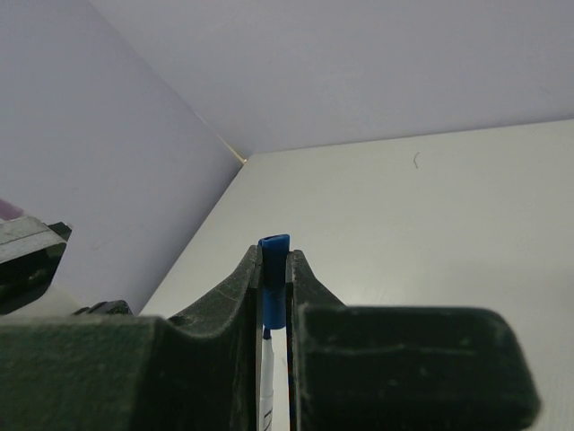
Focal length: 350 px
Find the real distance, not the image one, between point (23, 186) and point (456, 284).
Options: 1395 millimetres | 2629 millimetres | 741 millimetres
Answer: 741 millimetres
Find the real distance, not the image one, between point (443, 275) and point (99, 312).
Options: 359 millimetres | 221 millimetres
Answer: 359 millimetres
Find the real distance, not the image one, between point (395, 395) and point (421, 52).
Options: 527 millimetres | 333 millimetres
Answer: 527 millimetres
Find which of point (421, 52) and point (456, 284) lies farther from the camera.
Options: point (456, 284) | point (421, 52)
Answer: point (421, 52)
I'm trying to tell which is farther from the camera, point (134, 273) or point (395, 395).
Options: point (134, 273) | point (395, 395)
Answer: point (134, 273)
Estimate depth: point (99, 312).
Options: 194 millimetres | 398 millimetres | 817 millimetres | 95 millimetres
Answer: 194 millimetres
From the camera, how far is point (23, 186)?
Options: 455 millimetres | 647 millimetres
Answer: 647 millimetres
